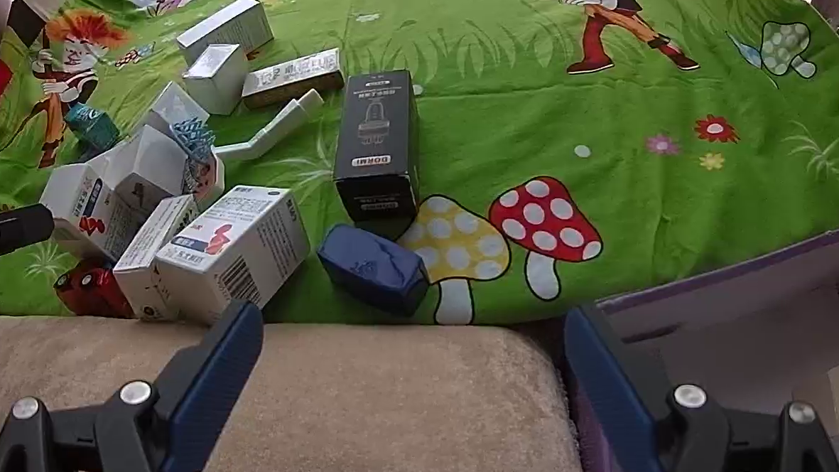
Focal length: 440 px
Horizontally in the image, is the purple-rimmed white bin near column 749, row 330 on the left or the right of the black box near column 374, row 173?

Right.

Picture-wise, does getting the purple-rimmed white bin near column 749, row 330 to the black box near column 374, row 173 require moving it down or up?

Up.

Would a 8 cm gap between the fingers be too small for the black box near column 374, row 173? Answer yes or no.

No.

